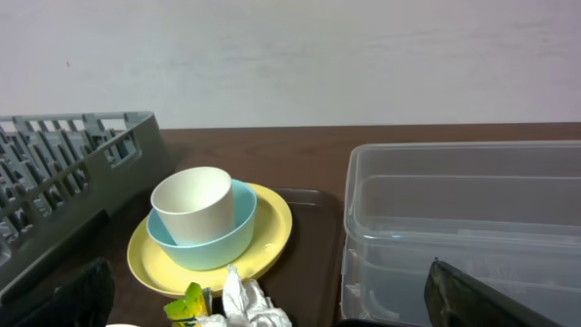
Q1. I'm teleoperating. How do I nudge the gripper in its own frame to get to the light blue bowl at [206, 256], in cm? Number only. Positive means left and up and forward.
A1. [+5.8, -12.9, +17.2]

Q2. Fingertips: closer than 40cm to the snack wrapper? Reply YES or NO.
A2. YES

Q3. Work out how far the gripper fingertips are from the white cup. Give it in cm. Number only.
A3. 24.0

